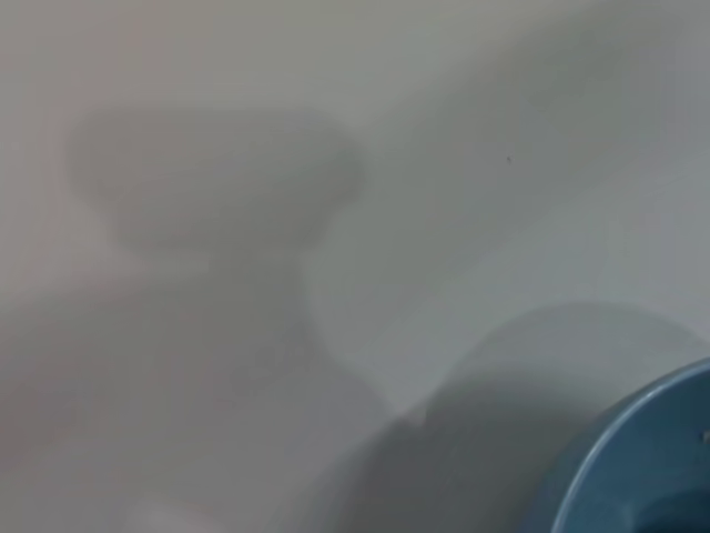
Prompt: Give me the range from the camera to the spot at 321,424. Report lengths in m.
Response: About 0.229 metres

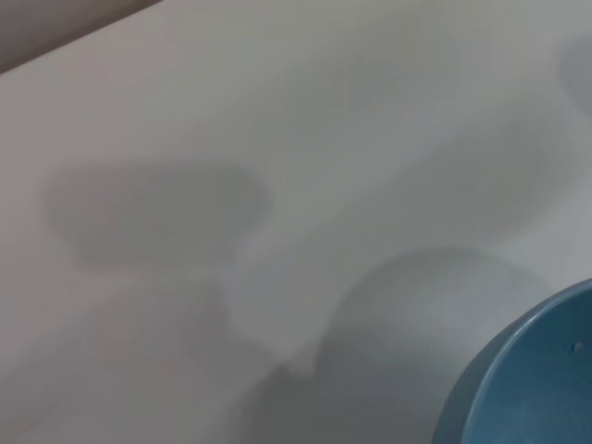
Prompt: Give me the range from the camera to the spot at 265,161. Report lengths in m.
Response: About 0.291 metres

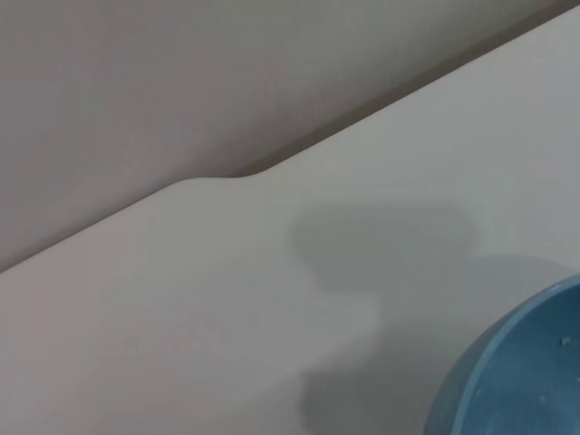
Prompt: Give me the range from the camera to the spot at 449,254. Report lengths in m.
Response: About 0.314 metres

